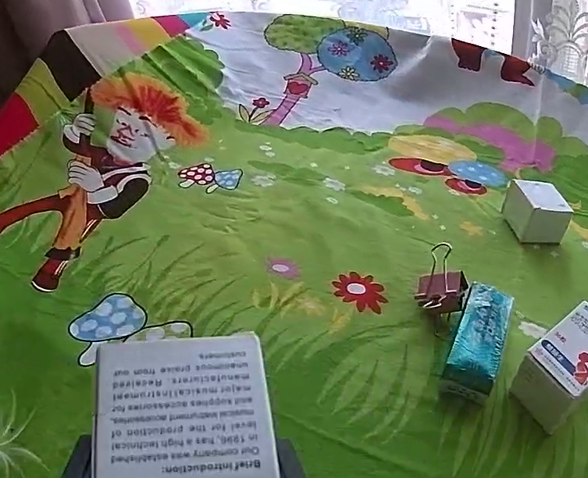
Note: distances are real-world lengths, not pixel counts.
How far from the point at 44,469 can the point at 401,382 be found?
216 millimetres

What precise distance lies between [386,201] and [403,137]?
0.397ft

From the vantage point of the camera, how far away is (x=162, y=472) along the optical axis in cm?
8.7

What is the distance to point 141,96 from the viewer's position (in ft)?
1.562

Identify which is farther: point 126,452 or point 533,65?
point 533,65

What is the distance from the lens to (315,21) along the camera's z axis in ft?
1.980

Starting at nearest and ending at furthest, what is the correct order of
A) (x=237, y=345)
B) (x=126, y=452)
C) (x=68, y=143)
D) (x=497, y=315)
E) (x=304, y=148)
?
1. (x=126, y=452)
2. (x=237, y=345)
3. (x=497, y=315)
4. (x=68, y=143)
5. (x=304, y=148)

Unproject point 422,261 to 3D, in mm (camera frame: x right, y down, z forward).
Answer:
(96, 14, 349)

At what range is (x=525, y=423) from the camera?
0.808ft

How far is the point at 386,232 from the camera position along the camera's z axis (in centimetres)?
37.4

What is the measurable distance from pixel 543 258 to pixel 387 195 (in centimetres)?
14.3

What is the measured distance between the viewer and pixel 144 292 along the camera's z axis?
0.331 meters

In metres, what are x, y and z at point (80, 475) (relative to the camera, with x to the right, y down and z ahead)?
(-0.043, 0.048, 0.083)

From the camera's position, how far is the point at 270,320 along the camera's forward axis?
1.010 ft

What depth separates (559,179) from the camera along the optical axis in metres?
0.427

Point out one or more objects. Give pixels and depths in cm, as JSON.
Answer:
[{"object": "teal box", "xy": [478, 338], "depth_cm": 26.0}, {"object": "small white cube box", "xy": [536, 211], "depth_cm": 34.2}, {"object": "white-and-blue medicine box", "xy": [568, 365], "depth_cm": 23.0}, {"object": "table", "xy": [283, 294], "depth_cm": 32.6}, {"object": "pink binder clip", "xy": [441, 289], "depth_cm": 29.8}, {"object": "white printed box", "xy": [183, 420], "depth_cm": 9.6}]

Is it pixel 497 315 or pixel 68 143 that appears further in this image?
pixel 68 143

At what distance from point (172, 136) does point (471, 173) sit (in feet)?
0.979
